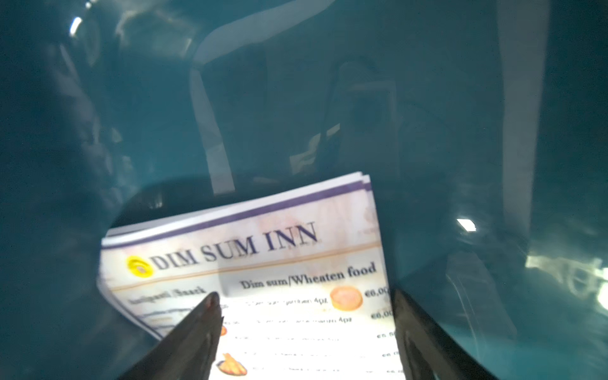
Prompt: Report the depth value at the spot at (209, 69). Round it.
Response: 8 cm

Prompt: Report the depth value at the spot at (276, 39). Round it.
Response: 7 cm

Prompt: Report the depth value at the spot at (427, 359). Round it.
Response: 7 cm

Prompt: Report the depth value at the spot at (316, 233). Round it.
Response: 9 cm

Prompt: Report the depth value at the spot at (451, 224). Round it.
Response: 8 cm

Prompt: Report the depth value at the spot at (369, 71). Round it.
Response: 7 cm

